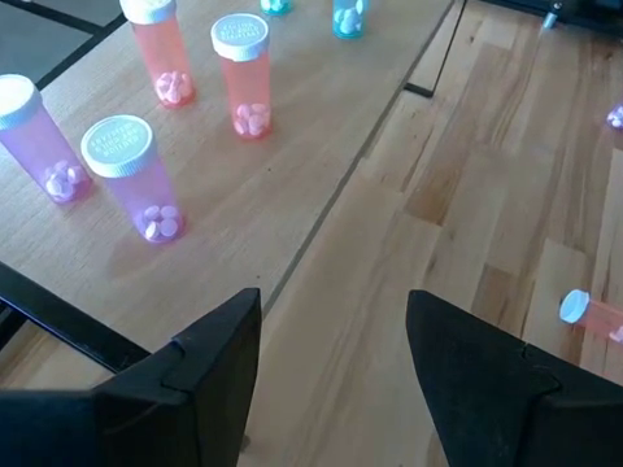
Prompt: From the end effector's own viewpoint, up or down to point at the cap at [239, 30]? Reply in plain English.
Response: Up, as the camera sees it.

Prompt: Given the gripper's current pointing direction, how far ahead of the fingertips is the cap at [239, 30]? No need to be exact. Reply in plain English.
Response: About 12cm.

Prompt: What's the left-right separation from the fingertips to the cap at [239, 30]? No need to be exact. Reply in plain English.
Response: That's 4cm to the left.

